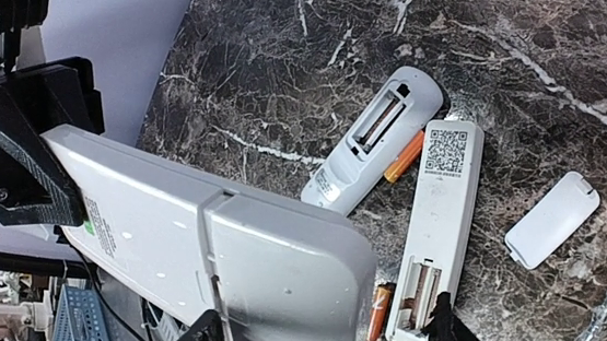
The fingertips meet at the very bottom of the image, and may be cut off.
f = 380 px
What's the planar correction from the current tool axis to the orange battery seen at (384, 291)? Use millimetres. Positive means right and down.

(41, 113)

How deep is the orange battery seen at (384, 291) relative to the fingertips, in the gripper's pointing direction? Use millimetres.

112

